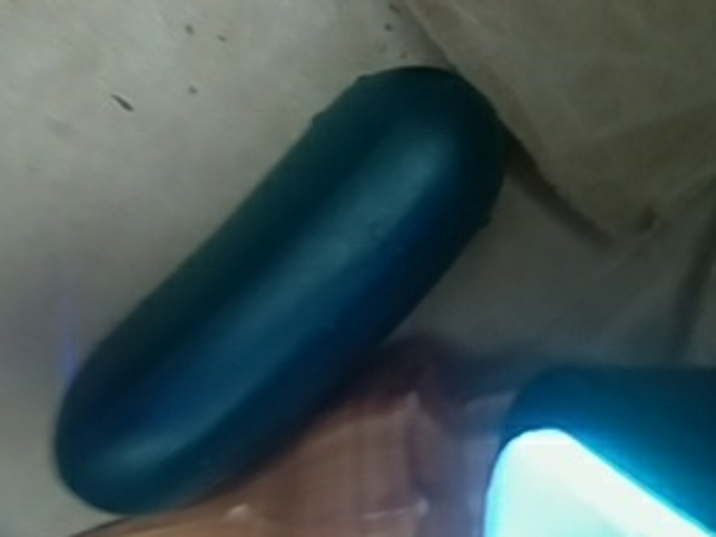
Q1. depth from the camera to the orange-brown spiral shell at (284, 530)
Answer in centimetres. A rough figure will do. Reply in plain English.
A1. Depth: 11 centimetres.

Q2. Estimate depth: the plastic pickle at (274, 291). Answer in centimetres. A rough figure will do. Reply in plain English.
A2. Its depth is about 10 centimetres.

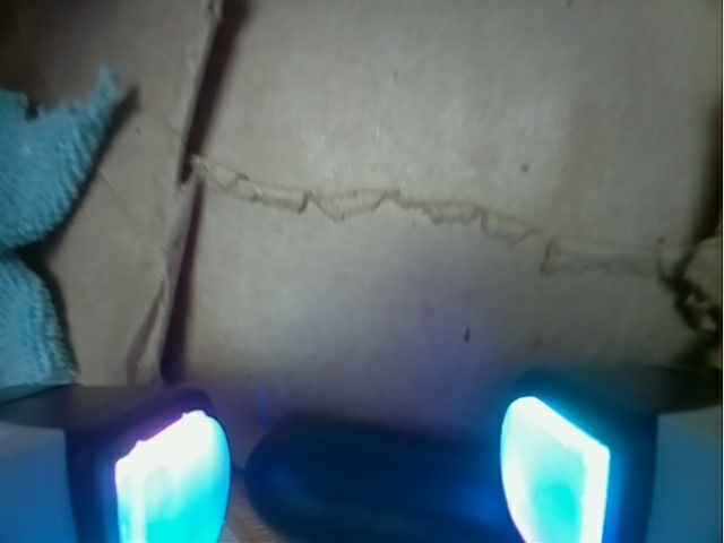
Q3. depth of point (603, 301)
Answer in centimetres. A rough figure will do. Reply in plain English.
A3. Depth: 7 centimetres.

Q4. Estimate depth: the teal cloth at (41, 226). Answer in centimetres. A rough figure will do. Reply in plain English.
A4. Its depth is about 8 centimetres.

